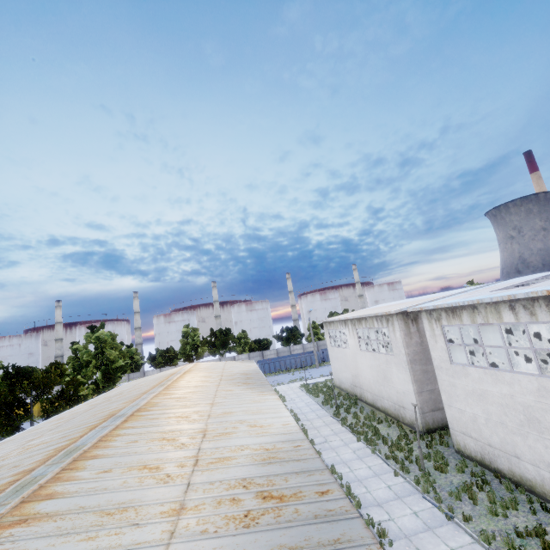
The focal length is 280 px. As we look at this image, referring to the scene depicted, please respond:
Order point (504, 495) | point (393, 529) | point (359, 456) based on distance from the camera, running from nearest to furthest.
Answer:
point (393, 529)
point (504, 495)
point (359, 456)

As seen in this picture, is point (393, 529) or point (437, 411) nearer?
point (393, 529)

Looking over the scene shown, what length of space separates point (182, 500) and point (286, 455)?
2.68 meters

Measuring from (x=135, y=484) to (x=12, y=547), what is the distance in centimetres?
198

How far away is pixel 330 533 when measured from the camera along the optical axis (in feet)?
13.9

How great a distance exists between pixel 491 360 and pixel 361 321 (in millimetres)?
9661

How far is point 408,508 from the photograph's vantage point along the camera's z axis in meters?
11.6

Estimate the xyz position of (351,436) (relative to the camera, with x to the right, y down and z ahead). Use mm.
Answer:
(5315, 11321, 19219)

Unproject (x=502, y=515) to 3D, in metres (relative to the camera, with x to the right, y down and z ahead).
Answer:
(8.59, 9.08, 10.39)

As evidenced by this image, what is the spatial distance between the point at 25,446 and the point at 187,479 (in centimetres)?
865

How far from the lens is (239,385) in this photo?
1634 cm

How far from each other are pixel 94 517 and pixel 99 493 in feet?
2.79

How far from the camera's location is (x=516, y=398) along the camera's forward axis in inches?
451

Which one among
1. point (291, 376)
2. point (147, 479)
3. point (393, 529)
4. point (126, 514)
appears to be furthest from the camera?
point (291, 376)

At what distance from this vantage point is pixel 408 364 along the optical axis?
18.5 meters

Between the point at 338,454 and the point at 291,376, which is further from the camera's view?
the point at 291,376

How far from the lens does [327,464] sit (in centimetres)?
1582

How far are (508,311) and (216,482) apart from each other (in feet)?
41.0

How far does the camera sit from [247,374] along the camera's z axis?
20562 mm

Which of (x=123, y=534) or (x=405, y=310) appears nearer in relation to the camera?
(x=123, y=534)

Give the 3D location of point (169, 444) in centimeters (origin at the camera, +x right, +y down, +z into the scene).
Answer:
(-302, 487, 789)

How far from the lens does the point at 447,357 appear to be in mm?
14938

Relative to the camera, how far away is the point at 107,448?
25.6 feet
